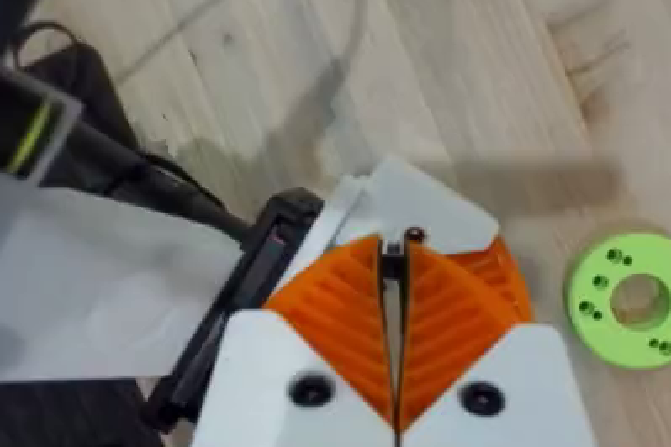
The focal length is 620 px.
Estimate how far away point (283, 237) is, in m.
0.225
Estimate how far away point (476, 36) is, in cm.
40.8
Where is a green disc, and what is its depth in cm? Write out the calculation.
Location: (643, 343)
Edge pixels: (637, 232), (637, 368)
Apparent size = 368 - 232 = 136 px
Actual size ≈ 9.0 cm
Depth = focal length × actual size / apparent size = 620 × 9.0 / 136 = 41.0 cm
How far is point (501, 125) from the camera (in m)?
0.411
